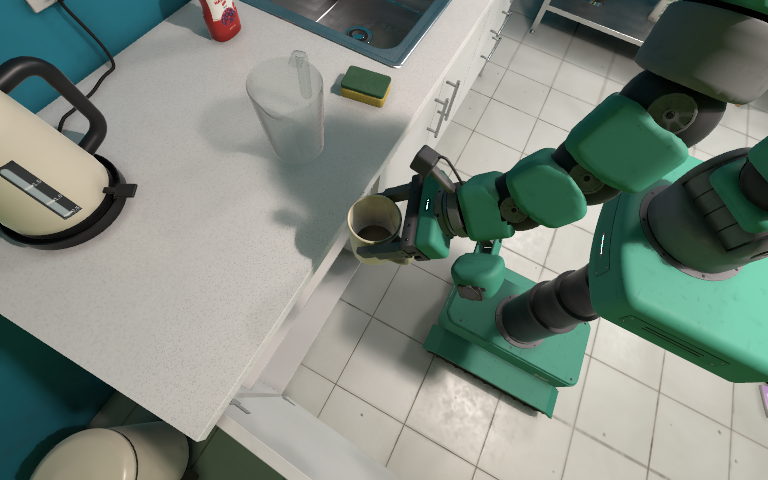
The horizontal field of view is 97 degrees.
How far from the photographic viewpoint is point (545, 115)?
6.675 ft

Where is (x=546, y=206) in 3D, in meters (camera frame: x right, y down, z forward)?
(0.161, -0.033, 0.337)

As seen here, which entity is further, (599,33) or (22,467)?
(599,33)

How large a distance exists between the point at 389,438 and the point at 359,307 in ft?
1.658

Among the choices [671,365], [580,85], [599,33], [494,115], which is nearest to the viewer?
[671,365]

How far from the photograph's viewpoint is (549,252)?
165.2 centimetres

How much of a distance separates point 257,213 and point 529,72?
7.247ft

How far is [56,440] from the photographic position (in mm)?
1101

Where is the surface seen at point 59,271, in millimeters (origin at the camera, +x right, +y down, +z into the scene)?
(-506, 49, 531)

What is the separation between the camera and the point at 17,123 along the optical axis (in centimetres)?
42.6

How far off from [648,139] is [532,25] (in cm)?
256.8

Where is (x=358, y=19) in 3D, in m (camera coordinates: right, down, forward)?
(-0.083, -0.717, 1.108)

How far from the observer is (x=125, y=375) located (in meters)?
0.480

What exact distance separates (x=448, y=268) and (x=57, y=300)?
132.2 cm

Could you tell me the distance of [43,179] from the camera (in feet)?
1.523

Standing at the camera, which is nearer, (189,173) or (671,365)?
(189,173)

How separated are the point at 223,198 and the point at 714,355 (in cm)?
85.0

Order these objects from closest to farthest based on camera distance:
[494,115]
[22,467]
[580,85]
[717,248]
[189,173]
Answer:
[717,248]
[189,173]
[22,467]
[494,115]
[580,85]

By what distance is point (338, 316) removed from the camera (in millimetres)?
1440

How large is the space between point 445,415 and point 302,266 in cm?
105.0

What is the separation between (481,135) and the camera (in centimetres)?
192.6

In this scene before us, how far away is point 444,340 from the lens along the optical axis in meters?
1.307
